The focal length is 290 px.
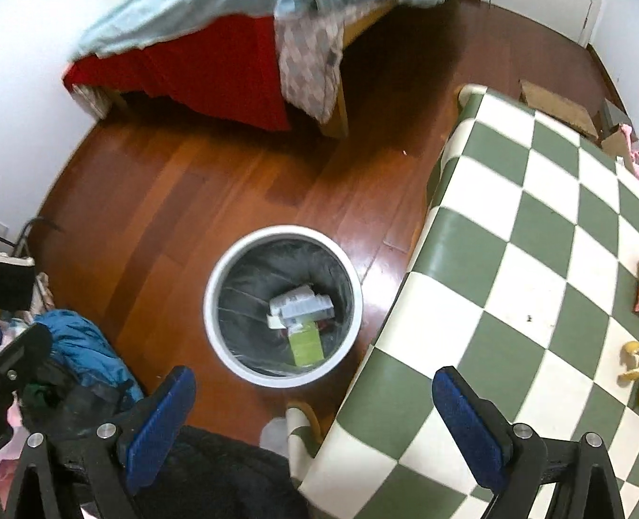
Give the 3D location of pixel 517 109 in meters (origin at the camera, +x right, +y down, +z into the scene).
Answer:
(0.281, -0.223, 0.309)

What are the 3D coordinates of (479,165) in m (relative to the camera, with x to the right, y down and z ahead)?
(0.178, -0.109, 0.283)

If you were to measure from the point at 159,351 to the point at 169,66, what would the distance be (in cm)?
92.5

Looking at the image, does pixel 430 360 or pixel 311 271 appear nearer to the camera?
pixel 430 360

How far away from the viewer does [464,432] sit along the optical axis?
7.5cm

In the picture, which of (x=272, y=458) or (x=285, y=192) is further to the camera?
(x=285, y=192)

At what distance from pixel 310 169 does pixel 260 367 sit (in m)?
0.618

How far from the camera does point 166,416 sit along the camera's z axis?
0.076 m

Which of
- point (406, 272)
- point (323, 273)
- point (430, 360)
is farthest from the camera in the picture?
point (323, 273)

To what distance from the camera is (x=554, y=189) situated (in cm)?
25.9

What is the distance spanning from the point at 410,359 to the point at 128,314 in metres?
0.909

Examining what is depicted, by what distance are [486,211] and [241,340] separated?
1.422 ft

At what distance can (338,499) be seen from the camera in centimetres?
19.0

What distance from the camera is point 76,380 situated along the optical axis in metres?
0.492

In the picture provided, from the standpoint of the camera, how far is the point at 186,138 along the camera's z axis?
103.5 cm

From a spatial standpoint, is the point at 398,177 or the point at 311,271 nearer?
the point at 311,271

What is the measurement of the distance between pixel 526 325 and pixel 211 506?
1.264 feet

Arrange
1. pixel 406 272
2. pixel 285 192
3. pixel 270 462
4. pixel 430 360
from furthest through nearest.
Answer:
pixel 285 192 → pixel 270 462 → pixel 406 272 → pixel 430 360

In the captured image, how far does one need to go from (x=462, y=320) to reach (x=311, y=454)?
242mm

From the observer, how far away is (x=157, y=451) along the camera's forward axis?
6.6 centimetres

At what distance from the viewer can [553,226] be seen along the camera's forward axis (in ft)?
0.802

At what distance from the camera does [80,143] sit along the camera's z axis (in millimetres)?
1224

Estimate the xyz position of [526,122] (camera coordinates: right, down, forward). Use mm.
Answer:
(284, -198, 298)
